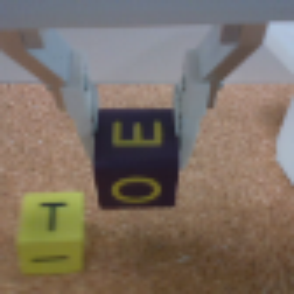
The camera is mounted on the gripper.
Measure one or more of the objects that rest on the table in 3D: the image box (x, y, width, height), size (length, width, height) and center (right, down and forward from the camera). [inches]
1. yellow letter cube: [18, 192, 66, 81]; [1.4, 1.3, 1.4]; [-2.2, 2.1, 8.8] in

